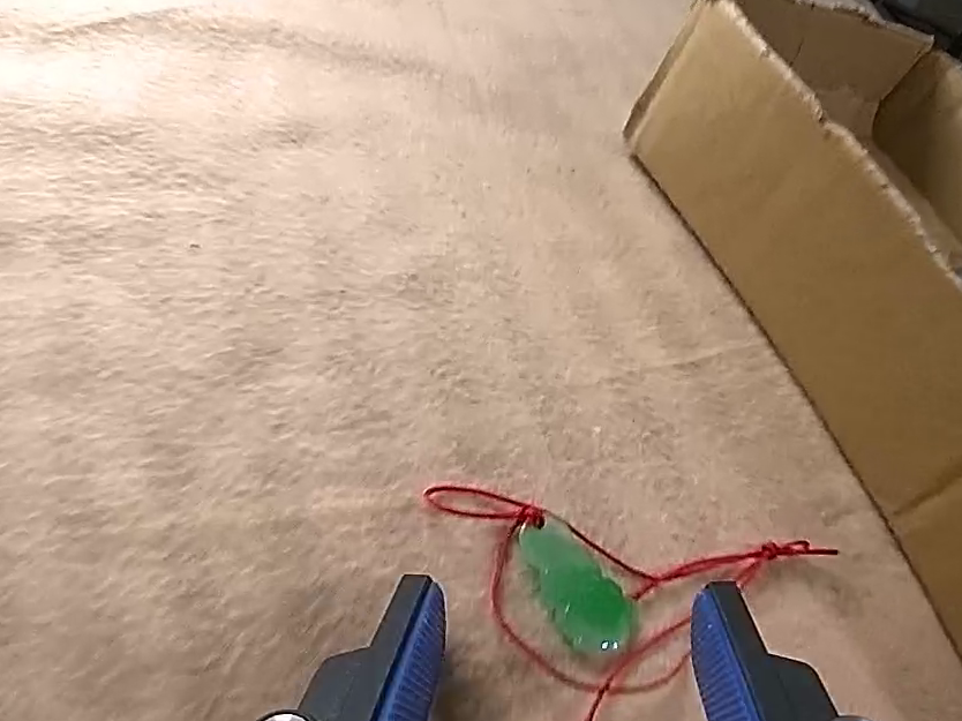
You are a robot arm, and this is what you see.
Sanity check: how long is the green jade pendant really (mm)? Format: JSON
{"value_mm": 33}
The cardboard box located at (x=833, y=159) is how far from the camera (mm)? Format: JSON
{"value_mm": 155}
How far from the camera would you say the green jade pendant is (mm)? Format: JSON
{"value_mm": 141}
